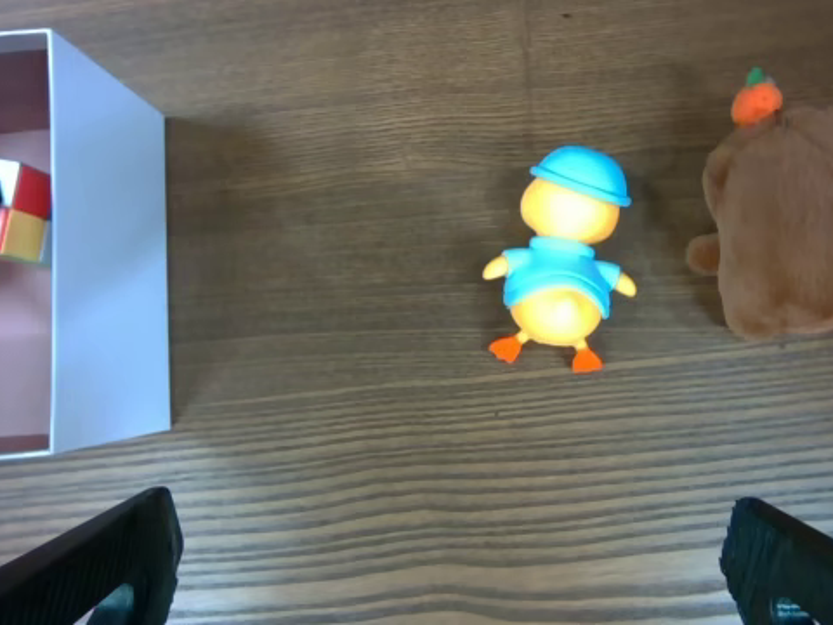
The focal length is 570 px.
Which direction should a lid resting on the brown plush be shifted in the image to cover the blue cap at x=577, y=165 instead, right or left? left
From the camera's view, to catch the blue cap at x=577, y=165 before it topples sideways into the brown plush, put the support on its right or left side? right
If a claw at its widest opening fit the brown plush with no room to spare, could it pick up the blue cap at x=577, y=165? yes
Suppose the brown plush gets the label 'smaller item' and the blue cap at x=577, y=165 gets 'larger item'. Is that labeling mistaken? yes
